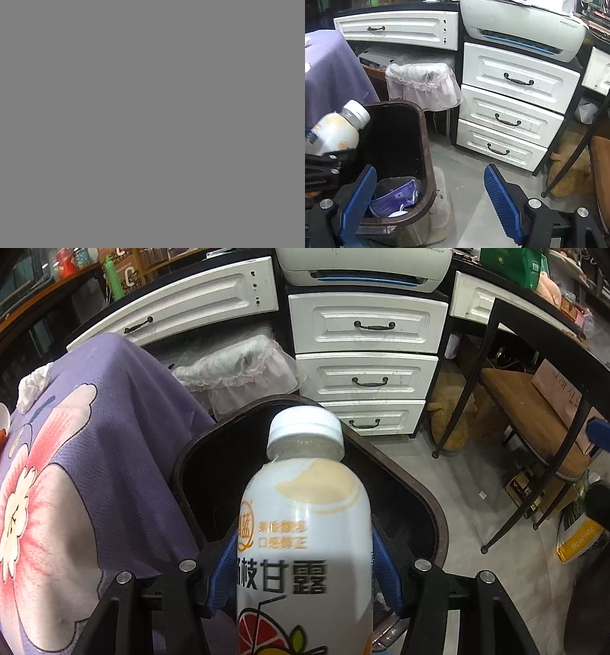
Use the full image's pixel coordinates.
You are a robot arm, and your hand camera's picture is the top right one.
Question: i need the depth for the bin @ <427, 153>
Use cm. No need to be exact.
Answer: Somewhere near 32 cm.

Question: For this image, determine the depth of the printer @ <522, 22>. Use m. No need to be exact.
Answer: About 0.45 m.

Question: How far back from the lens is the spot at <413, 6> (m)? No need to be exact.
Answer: 0.59 m, roughly.

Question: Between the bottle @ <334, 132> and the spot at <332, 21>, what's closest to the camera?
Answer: It's the bottle @ <334, 132>.

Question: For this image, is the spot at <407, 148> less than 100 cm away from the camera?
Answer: yes

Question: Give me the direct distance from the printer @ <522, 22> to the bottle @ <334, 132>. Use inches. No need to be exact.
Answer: Roughly 21 in in a straight line.

